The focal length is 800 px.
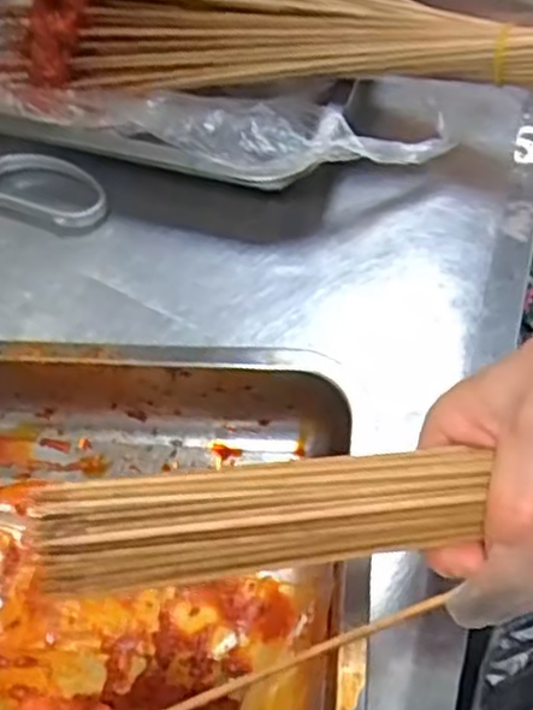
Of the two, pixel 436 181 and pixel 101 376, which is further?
pixel 436 181

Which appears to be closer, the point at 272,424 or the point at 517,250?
the point at 272,424

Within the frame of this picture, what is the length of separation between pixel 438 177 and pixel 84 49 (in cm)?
23.6

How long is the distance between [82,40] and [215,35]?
0.283 ft

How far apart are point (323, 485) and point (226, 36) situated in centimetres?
31.4

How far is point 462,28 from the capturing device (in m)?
0.437

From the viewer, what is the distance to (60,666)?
369mm

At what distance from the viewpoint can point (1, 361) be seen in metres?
0.403

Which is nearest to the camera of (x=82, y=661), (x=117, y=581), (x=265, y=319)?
(x=117, y=581)

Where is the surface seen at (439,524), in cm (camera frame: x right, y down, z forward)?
(6.0, 5.8, 28.0)

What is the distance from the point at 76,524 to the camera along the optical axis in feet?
0.891

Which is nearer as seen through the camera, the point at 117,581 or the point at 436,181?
the point at 117,581

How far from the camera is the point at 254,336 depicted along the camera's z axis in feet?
1.484

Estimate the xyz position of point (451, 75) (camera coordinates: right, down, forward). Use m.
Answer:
(0.105, -0.159, 0.453)

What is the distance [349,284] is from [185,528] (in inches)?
8.78

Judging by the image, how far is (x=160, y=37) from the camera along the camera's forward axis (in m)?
0.492

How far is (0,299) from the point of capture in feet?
1.591

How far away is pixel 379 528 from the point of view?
0.278m

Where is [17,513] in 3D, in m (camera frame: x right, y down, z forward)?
(-0.122, 0.077, 0.394)

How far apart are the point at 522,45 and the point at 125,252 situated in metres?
0.255

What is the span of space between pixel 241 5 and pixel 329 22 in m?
0.058

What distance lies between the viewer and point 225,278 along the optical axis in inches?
18.54

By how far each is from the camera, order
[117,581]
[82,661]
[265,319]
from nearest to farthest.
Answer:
1. [117,581]
2. [82,661]
3. [265,319]
